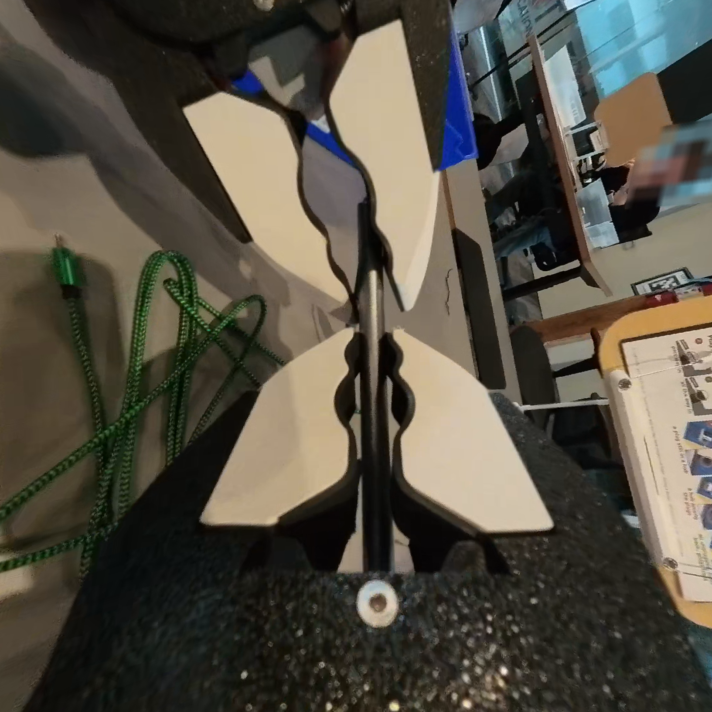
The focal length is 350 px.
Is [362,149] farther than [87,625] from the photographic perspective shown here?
Yes

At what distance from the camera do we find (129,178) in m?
0.203

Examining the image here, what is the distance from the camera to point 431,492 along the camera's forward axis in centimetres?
6.8

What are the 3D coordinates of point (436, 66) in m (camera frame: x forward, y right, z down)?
(0.103, 0.024, -0.086)

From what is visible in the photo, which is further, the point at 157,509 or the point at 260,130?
the point at 260,130

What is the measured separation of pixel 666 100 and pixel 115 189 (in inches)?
82.85

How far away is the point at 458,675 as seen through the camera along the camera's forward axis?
1.66 inches

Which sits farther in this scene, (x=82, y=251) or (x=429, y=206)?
(x=82, y=251)

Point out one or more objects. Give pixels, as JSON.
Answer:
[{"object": "blue bin", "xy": [458, 122]}]

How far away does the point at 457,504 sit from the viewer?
66 mm

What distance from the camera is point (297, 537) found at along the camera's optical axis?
0.067 metres

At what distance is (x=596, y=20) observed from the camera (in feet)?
11.529

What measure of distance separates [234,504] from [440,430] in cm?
4.7

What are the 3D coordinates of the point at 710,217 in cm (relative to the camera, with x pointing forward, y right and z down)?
(276.8, 296.3, -115.0)

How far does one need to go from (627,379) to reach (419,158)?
0.385 meters

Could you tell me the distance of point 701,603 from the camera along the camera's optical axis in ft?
1.140

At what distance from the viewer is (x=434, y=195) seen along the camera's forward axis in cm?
12.3
